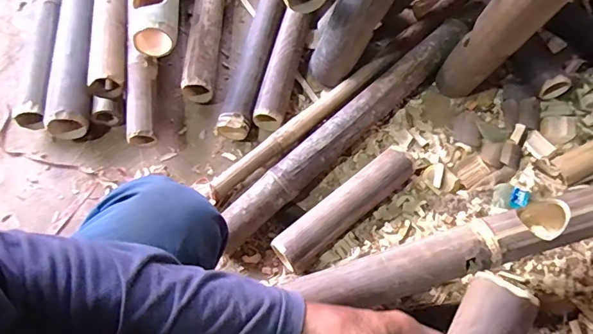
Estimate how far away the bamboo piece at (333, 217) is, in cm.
69.2
